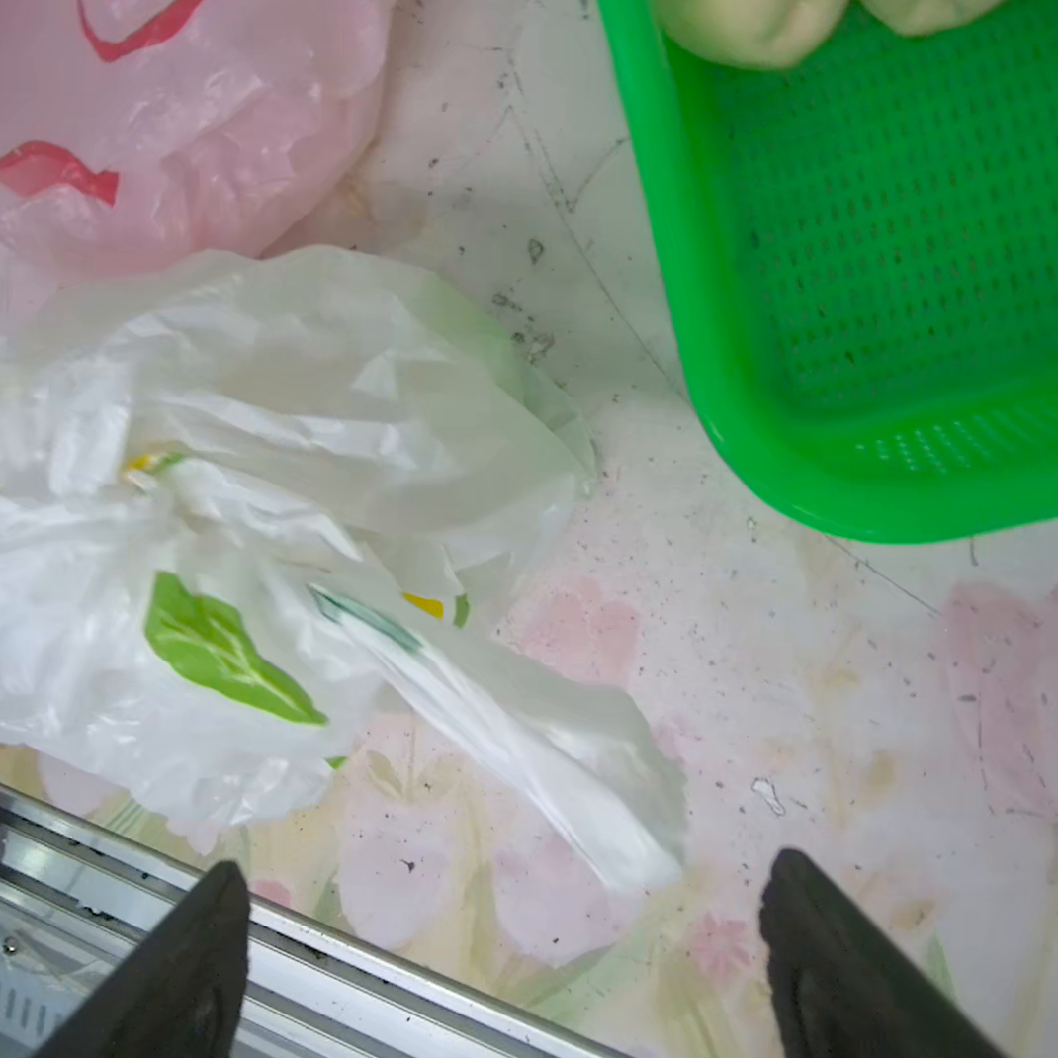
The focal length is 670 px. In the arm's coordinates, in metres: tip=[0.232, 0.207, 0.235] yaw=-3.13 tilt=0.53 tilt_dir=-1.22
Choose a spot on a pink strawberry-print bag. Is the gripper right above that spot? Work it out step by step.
Pink strawberry-print bag: at (122, 96)
Spot straight below the gripper: (591, 644)
Gap right in the picture ~ -0.180 m
Gap up in the picture ~ 0.209 m
Picture right, in the arm's axes = (cos(yaw), sin(yaw)) = (cos(-3.13), sin(-3.13)) = (-1.000, -0.012)
Picture up, in the arm's axes = (-sin(yaw), cos(yaw)) = (0.012, -1.000)
Move = gap right * picture right + gap up * picture up = -0.180 * (-1.000, -0.012) + 0.209 * (0.012, -1.000) = (0.183, -0.207) m
Target = tip + move = (0.232, 0.207) + (0.183, -0.207) = (0.415, 0.000) m
Length of the move = sqrt(0.183**2 + (-0.207)**2) = 0.276 m
Lined up (within 0.02 m)? 0.276 >= 0.02, so no
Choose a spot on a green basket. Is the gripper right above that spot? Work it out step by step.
Green basket: at (1057, 257)
Spot straight below the gripper: (591, 644)
Gap right in the picture ~ 0.189 m
Gap up in the picture ~ 0.154 m
Picture right, in the arm's axes = (cos(yaw), sin(yaw)) = (cos(-3.13), sin(-3.13)) = (-1.000, -0.012)
Picture up, in the arm's axes = (-sin(yaw), cos(yaw)) = (0.012, -1.000)
Move = gap right * picture right + gap up * picture up = 0.189 * (-1.000, -0.012) + 0.154 * (0.012, -1.000) = (-0.187, -0.156) m
Target = tip + move = (0.232, 0.207) + (-0.187, -0.156) = (0.045, 0.051) m
Length of the move = sqrt((-0.187)**2 + (-0.156)**2) = 0.244 m
Lined up (within 0.02 m)? 0.244 >= 0.02, so no
